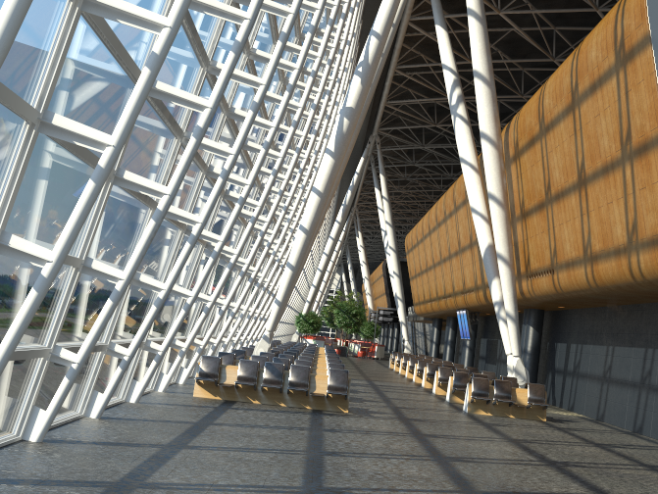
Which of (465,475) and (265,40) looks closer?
(465,475)

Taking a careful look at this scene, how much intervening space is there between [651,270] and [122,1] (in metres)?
11.4

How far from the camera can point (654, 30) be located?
14745 mm

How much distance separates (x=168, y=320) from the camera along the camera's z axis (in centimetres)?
1735

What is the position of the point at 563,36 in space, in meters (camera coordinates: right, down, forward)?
(11.58, -10.33, 45.16)

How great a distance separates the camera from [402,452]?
12459 mm

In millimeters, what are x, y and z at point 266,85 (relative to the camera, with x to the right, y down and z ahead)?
(-935, -2358, 13045)

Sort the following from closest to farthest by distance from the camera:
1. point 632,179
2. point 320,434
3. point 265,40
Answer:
point 320,434 → point 632,179 → point 265,40

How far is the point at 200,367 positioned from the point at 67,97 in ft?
34.2

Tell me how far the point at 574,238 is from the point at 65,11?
1479 cm

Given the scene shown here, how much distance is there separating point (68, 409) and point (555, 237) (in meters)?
13.4

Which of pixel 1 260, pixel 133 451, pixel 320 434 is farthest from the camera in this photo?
pixel 320 434

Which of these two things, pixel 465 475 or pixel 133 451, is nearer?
pixel 133 451

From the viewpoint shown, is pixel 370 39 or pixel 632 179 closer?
pixel 632 179

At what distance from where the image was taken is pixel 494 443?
14903 mm

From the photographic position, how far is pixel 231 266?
59.7ft

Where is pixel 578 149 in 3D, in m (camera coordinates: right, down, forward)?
(5.24, -2.02, 18.97)

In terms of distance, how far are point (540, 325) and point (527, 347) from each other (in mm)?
834

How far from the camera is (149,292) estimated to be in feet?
48.2

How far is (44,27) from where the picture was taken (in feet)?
23.7

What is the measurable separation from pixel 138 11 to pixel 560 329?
73.6 feet

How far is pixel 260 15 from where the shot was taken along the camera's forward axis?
628 inches

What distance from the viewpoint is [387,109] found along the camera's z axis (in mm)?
59865
